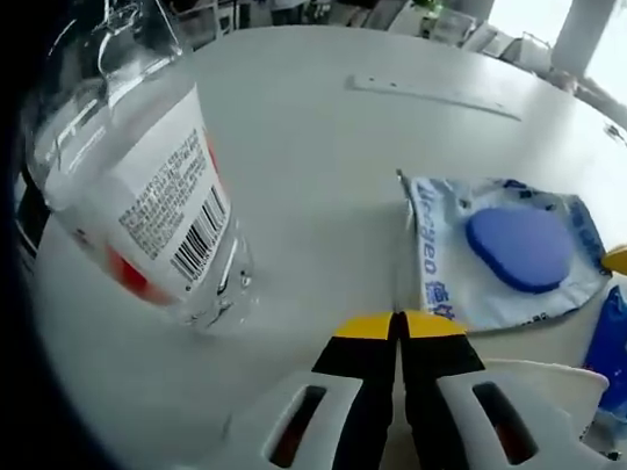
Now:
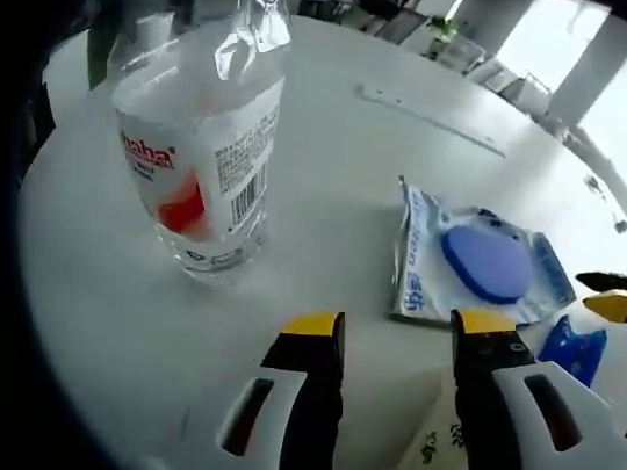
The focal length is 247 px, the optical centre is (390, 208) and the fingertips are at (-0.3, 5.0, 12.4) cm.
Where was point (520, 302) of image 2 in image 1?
[564, 284]
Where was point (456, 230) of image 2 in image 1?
[481, 214]
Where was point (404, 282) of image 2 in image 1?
[423, 296]
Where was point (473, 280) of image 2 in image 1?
[506, 271]
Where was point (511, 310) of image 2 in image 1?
[554, 296]
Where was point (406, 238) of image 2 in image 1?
[417, 243]
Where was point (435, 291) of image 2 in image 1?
[466, 297]
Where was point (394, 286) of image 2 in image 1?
[409, 303]
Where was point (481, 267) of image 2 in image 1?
[514, 253]
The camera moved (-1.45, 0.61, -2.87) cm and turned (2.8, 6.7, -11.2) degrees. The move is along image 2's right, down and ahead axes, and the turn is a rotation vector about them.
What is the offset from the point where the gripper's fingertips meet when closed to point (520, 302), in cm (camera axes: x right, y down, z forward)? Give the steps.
Same point in image 1: (564, 284)
Lens distortion: too large to triangulate
Depth by eye ≈ 19.2 cm
Right of the camera ≈ 11.9 cm
Down from the camera ≈ 8.6 cm
Offset = (right, down, depth) - fingertips = (11.9, 8.6, 19.2) - (-0.3, 5.0, 12.4) = (12.2, 3.6, 6.8) cm
Between the fingers? no
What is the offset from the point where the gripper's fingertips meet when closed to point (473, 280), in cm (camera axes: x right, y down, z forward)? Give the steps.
Same point in image 1: (506, 271)
Lens distortion: too large to triangulate
Depth by eye ≈ 18.0 cm
Right of the camera ≈ 6.4 cm
Down from the camera ≈ 5.6 cm
Offset = (right, down, depth) - fingertips = (6.4, 5.6, 18.0) - (-0.3, 5.0, 12.4) = (6.7, 0.6, 5.6) cm
Between the fingers? no
